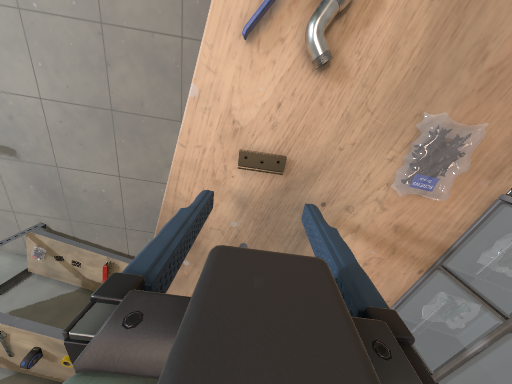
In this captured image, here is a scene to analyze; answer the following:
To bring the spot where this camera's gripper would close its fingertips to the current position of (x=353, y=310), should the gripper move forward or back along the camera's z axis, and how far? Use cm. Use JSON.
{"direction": "back", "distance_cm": 9.2}

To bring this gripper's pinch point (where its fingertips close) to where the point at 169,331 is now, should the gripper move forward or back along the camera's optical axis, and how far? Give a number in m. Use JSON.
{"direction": "back", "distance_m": 0.120}

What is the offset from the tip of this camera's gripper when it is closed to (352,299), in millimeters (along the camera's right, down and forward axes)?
(38, 33, -90)

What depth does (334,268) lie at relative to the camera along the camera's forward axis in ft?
0.32

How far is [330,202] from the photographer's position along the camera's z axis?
0.28 m

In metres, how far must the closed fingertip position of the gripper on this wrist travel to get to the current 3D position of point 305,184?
0.12

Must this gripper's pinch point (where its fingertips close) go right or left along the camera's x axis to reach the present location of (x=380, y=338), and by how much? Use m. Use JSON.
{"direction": "right", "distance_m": 0.033}

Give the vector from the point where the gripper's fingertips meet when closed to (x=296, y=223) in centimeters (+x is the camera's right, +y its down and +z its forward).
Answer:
(6.1, 3.8, 12.6)

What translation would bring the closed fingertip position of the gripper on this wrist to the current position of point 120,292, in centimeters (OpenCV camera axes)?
(-4.9, 2.2, -10.4)

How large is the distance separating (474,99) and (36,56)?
171.9cm

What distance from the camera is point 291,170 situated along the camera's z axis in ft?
0.86

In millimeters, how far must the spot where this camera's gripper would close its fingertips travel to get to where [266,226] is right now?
137

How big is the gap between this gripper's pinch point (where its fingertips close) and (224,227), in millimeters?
150

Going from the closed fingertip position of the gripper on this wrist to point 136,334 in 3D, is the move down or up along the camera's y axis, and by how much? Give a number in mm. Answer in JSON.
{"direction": "down", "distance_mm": 23}

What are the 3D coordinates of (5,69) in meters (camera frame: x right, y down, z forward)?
(-1.356, -0.663, 1.011)

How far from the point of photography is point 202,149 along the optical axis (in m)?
0.26

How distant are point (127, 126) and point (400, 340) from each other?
54.38 inches

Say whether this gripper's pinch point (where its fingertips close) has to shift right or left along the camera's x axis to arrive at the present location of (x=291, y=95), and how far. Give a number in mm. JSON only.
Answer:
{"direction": "right", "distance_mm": 41}

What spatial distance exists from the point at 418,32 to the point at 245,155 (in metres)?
0.23

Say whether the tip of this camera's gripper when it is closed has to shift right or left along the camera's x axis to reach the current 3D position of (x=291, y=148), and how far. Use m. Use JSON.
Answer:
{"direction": "right", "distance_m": 0.046}
